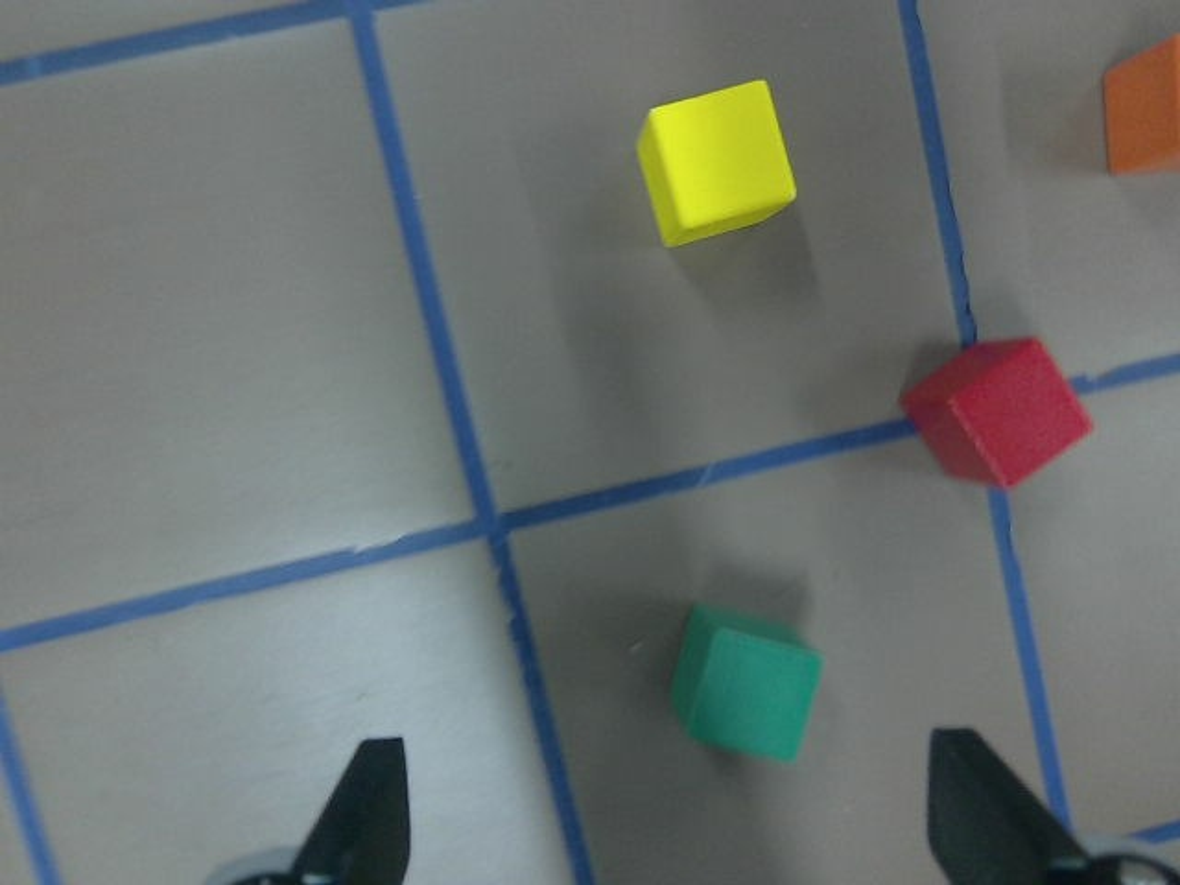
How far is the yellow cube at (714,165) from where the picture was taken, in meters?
Approx. 0.343 m

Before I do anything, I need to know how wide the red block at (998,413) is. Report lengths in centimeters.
Approx. 6.3 cm

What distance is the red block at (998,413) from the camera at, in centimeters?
Approx. 36.0 cm

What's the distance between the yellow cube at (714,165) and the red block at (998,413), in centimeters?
Approx. 15.8 cm

